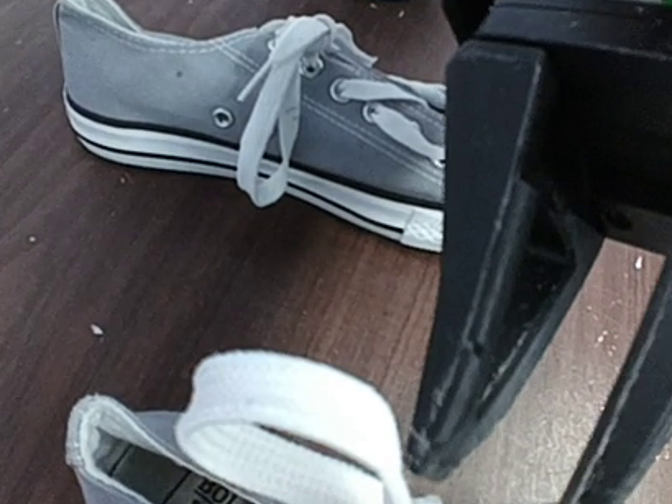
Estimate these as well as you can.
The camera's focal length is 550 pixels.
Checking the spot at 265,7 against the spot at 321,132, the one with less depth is the spot at 321,132.
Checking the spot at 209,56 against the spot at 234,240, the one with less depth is the spot at 209,56.
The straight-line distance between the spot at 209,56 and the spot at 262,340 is 11.4 centimetres.
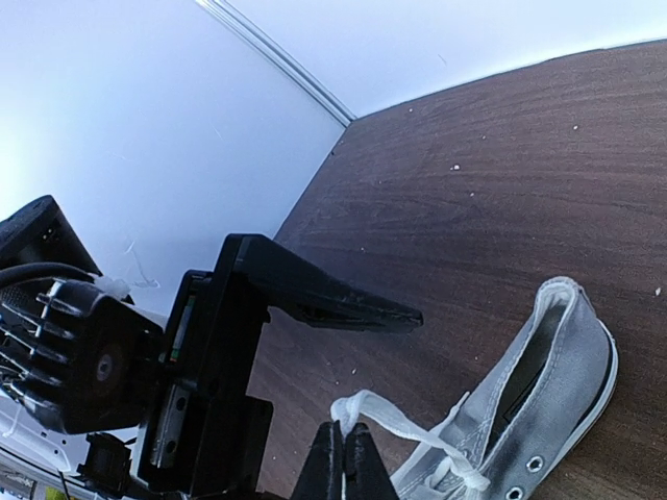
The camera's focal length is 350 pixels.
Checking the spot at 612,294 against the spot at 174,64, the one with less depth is the spot at 612,294.
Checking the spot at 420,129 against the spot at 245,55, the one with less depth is the spot at 420,129.
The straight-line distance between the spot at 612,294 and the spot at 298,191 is 63.0 centimetres.
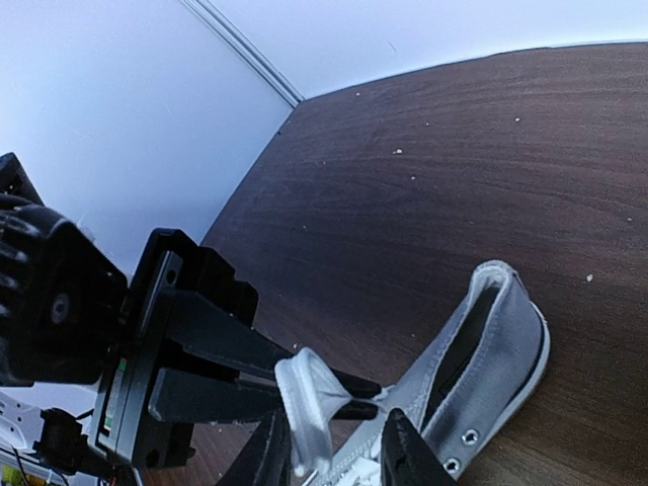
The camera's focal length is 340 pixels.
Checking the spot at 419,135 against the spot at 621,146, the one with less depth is the spot at 621,146.
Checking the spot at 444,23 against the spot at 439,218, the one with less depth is the spot at 439,218.
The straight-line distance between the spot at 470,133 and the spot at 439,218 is 10.7 centimetres.
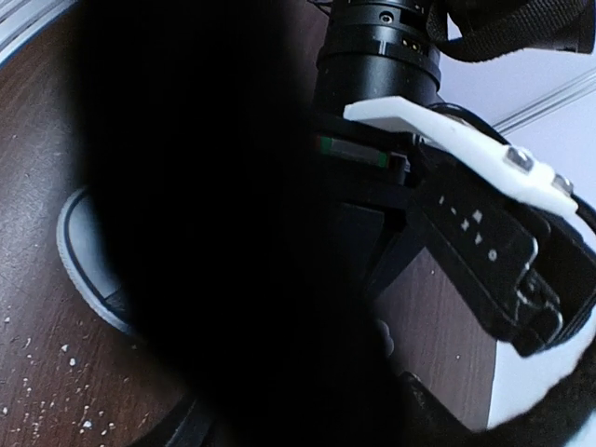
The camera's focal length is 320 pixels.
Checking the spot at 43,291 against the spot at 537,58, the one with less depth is the spot at 43,291.
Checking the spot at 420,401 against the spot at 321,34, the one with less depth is the spot at 420,401.
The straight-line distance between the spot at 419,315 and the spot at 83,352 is 32.1 centimetres.
